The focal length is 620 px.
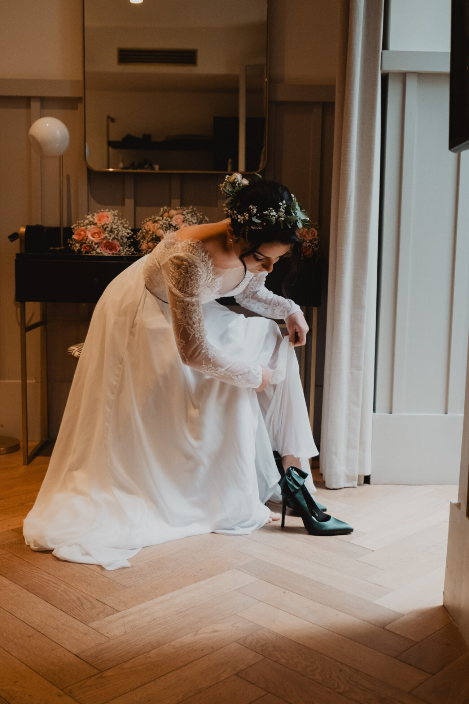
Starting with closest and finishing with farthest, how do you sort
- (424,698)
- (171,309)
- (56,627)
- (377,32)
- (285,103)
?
(424,698) → (56,627) → (171,309) → (377,32) → (285,103)

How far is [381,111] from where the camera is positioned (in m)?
2.66

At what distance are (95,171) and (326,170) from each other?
3.84 feet

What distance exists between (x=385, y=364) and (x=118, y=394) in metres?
1.21

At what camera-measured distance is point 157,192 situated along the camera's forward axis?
3195 mm

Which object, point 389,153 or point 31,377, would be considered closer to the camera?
point 389,153

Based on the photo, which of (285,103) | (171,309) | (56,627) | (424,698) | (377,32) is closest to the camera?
(424,698)

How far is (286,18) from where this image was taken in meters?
3.06

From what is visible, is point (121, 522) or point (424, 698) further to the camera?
point (121, 522)

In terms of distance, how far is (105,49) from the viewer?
304cm

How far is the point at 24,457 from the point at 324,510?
4.82 feet

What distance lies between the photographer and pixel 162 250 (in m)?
2.19

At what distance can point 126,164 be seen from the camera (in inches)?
123

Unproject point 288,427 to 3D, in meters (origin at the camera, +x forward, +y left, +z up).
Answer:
(2.32, -0.20, -0.28)

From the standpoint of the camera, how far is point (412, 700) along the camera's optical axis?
1275 millimetres

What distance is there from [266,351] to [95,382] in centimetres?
64

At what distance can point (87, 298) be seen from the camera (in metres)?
2.79

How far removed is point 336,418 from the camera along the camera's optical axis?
8.59 feet

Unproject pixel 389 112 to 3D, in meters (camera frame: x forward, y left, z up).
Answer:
(2.61, -0.65, 1.01)

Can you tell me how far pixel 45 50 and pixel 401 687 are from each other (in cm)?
313

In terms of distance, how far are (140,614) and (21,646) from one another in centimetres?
30

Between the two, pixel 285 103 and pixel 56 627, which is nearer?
pixel 56 627

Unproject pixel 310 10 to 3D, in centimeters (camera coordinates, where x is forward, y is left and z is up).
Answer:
(306, -37, 169)
